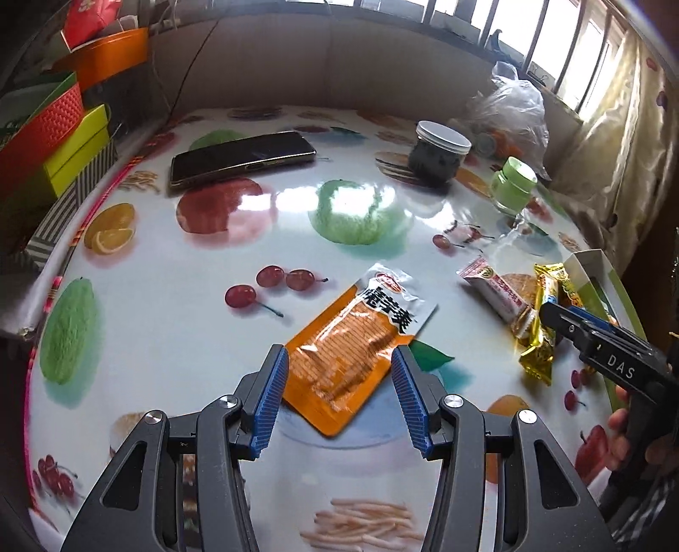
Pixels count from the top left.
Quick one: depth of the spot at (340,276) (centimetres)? About 18.3 centimetres.
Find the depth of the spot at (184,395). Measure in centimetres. About 12.0 centimetres.
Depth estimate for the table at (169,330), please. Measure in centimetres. About 13.9 centimetres.
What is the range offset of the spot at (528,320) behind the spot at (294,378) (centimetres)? About 3.8 centimetres.
